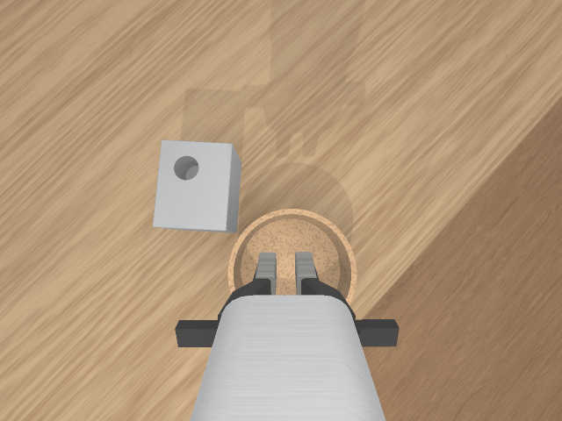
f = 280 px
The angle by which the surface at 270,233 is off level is 0°.
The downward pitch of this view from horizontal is 84°.
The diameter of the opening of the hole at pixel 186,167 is 0.019 m.
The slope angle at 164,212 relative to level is 0°.
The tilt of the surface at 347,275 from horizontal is 88°.
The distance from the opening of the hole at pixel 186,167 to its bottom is 0.028 m.
